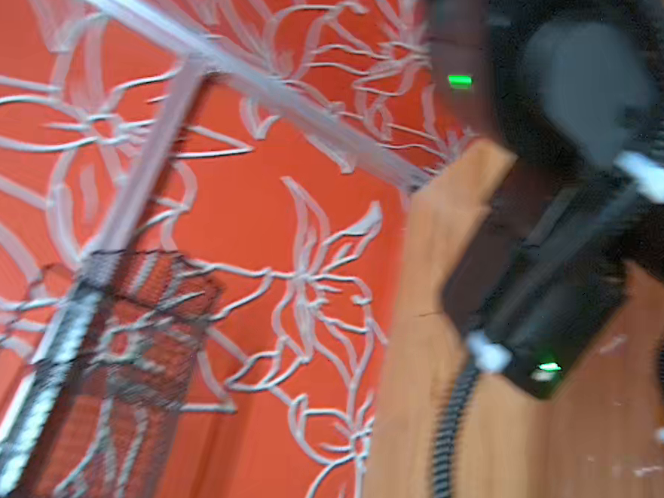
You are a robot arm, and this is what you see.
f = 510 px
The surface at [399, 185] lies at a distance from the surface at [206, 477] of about 55.7 centimetres.
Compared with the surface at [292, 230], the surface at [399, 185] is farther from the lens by 12.7 centimetres.
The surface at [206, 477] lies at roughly 65.0 centimetres from the camera.
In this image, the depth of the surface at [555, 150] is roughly 16.0 centimetres.
